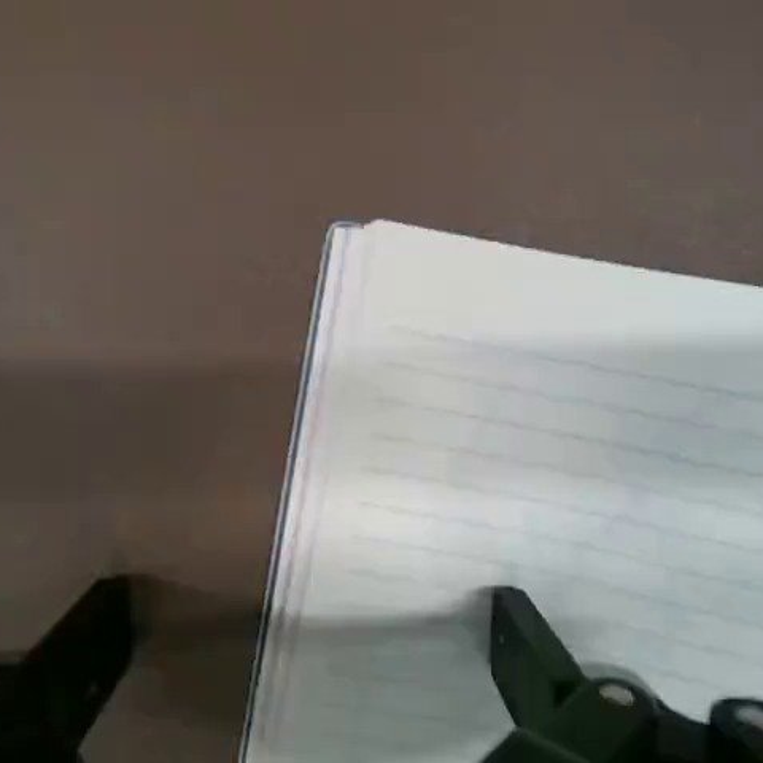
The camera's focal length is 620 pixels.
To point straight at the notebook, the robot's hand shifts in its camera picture up.
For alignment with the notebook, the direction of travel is right.
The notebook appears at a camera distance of 13.5 cm.
